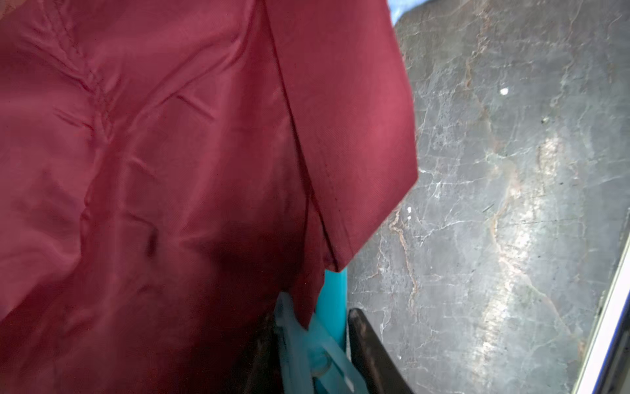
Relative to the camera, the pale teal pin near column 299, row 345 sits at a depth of 7.3 centimetres.
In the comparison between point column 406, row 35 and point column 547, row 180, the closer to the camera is point column 547, row 180.
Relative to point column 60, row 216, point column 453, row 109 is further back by 6.0 centimetres.
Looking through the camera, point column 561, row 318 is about 14.1 centimetres away.
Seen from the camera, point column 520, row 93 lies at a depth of 15.3 centimetres.
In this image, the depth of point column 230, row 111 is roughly 11.5 centimetres.
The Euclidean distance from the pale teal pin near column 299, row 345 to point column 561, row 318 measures 18.0 centimetres.
